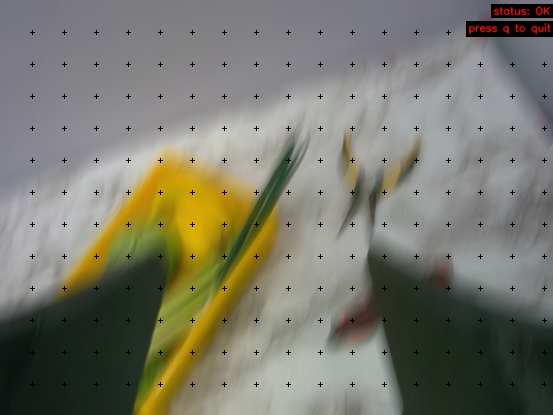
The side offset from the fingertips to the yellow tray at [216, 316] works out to 7 centimeters left.
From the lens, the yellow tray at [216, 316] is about 44 centimeters away.
